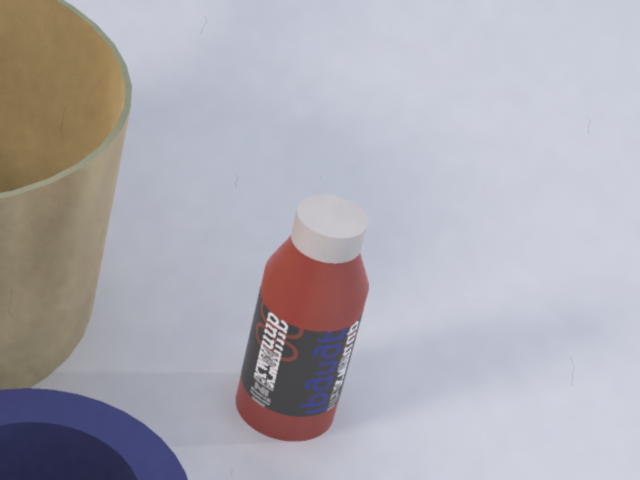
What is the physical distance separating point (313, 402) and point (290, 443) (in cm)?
2.4

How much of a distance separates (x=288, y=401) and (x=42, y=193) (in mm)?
145

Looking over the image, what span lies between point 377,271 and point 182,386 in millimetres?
142

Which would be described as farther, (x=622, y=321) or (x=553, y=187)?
(x=553, y=187)

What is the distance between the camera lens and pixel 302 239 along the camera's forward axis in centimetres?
70.6

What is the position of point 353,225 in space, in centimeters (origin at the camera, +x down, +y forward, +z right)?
(-0.6, 70.9, 1.4)

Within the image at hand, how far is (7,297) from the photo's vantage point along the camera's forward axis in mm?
701

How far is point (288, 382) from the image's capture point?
73.6 cm

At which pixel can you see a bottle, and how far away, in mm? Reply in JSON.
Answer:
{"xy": [305, 323], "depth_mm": 717}

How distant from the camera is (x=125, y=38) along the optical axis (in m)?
1.00

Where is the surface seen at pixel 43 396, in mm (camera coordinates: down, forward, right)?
(62, 678, -109)

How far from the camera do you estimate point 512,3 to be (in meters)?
1.14

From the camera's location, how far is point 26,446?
0.67m

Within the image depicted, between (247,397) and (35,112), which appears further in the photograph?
(35,112)

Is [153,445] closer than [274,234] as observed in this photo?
Yes

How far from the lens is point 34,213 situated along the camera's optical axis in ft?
2.24

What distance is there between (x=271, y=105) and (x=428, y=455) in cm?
28.1

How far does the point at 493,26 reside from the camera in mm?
1104
